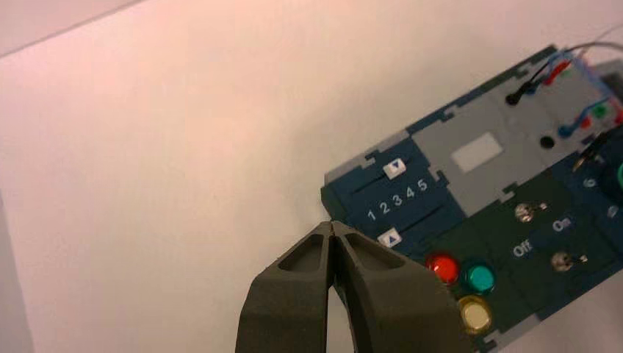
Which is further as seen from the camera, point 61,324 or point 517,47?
point 517,47

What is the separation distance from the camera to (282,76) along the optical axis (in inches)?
17.98

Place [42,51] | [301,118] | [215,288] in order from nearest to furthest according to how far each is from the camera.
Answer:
[215,288] < [301,118] < [42,51]

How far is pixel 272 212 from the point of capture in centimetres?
41.1

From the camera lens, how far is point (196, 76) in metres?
0.47

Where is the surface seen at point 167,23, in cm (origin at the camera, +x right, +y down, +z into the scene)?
(-22.3, -24.0, 49.3)

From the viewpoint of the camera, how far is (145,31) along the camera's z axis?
0.49 meters

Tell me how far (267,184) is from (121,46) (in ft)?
1.07

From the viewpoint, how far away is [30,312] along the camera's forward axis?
40.1cm

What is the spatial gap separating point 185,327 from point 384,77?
41.7 cm

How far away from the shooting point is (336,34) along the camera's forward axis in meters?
0.47

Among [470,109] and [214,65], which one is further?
[214,65]

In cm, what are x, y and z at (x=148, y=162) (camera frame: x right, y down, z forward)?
(-22.5, -1.9, 43.9)

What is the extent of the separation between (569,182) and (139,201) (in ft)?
1.65

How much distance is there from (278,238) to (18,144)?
1.344 ft

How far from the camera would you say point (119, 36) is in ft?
1.62

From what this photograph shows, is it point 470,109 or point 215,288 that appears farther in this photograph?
point 215,288

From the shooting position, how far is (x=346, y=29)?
46.8 cm

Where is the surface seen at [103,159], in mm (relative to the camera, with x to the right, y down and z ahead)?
(-291, -25, 445)

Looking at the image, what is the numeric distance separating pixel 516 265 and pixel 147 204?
0.43 metres

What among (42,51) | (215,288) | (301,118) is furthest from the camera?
(42,51)

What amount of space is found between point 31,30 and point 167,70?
0.804 feet

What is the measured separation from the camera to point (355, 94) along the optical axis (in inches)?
17.42
